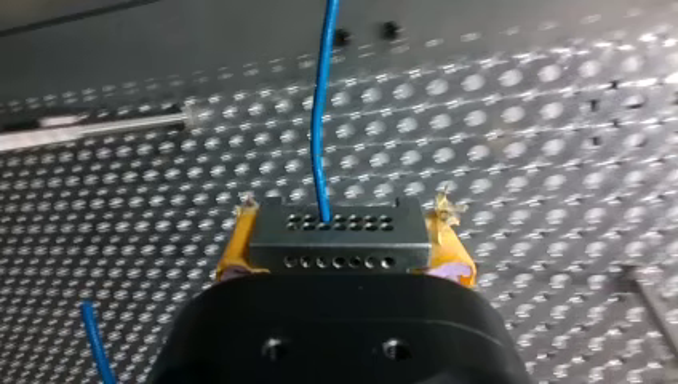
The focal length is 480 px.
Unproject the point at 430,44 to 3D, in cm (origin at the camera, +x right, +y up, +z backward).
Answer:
(5.4, 8.8, -27.6)

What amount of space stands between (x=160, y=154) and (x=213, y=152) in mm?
46

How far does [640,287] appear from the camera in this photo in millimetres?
263

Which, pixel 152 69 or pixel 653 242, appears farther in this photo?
pixel 152 69

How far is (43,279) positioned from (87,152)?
0.14 metres

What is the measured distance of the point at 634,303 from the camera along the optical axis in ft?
0.90

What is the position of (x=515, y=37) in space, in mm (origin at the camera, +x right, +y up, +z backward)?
(96, 87, -260)

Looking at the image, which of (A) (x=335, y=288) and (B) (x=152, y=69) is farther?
(B) (x=152, y=69)

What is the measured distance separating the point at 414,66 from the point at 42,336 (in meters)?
0.43

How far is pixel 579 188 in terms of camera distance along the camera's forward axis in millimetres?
269

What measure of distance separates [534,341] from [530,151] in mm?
120

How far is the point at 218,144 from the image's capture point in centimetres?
34.2

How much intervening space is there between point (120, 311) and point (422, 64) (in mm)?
324

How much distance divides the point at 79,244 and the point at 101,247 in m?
0.02

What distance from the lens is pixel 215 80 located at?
12.87 inches

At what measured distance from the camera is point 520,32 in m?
0.26

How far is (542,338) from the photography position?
0.978 ft

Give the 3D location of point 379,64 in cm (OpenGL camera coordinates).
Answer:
(2.5, 8.0, -28.8)

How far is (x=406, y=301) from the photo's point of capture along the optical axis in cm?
8.0

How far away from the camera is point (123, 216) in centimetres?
38.6

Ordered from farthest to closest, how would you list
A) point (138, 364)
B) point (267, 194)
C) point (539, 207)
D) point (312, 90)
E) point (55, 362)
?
point (55, 362) > point (138, 364) > point (267, 194) > point (312, 90) > point (539, 207)

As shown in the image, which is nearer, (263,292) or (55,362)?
(263,292)

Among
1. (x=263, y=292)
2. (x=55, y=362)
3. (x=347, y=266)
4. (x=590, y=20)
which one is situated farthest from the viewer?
(x=55, y=362)
